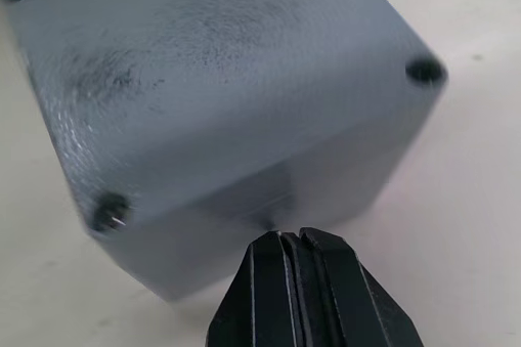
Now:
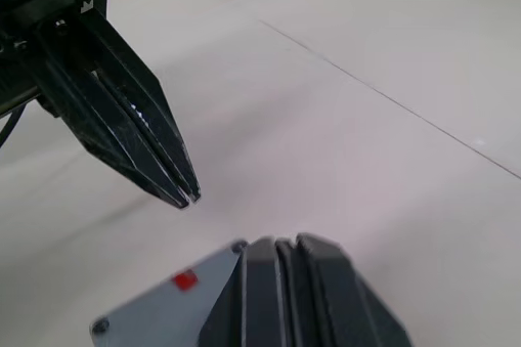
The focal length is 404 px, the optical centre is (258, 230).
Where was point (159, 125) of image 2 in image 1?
moved
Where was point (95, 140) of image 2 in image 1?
moved
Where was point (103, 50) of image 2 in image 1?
moved
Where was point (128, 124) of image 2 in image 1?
moved
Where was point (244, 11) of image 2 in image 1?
out of view
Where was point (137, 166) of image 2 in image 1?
moved
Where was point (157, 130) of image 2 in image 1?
moved
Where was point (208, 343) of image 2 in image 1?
on the gripper
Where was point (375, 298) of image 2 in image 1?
on the gripper
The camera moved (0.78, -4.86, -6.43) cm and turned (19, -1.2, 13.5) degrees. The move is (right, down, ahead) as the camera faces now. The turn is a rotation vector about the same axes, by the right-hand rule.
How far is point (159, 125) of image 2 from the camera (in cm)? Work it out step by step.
Same point in image 1: it moved, so can't triangulate
Depth ≈ 12.7 cm
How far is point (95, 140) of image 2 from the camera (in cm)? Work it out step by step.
Same point in image 1: it moved, so can't triangulate
Depth ≈ 12.5 cm
